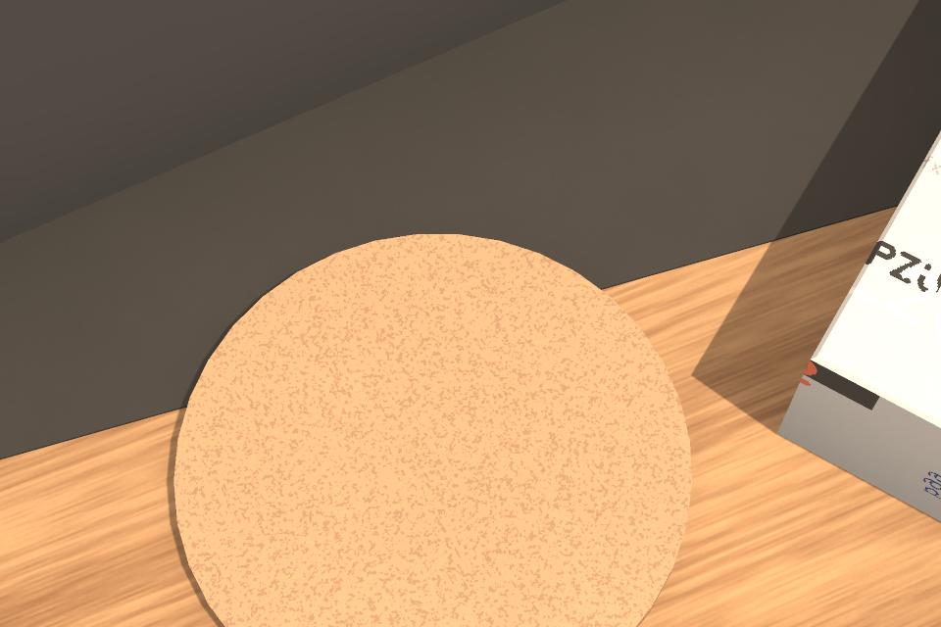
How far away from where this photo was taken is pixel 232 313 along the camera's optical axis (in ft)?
1.066

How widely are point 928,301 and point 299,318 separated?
0.127 meters

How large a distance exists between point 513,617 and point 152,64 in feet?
0.431

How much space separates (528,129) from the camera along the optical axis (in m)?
0.343

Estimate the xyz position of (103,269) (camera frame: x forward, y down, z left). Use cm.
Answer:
(33.0, -0.9, 8.0)

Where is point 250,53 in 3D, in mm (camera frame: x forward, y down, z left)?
(319, -55, 46)

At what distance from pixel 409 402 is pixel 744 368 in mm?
70

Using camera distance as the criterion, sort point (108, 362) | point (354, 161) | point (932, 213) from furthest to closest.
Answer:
point (354, 161) → point (108, 362) → point (932, 213)

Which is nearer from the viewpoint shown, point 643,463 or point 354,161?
point 643,463

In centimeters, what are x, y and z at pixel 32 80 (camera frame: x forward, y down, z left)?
(29.4, -4.5, 8.5)

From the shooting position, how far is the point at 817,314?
323 mm

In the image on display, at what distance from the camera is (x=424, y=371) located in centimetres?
31.4

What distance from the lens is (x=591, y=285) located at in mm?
322

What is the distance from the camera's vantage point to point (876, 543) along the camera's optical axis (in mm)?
301

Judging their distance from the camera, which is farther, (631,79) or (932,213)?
(631,79)

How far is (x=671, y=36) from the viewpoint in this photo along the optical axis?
354 mm

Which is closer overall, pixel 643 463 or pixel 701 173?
pixel 643 463

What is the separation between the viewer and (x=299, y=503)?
0.302m

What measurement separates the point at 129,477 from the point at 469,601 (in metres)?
0.074

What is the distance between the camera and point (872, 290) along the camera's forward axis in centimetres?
28.2

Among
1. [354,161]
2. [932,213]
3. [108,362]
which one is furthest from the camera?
[354,161]

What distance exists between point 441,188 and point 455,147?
0.036 feet

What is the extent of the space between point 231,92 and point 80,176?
0.037m
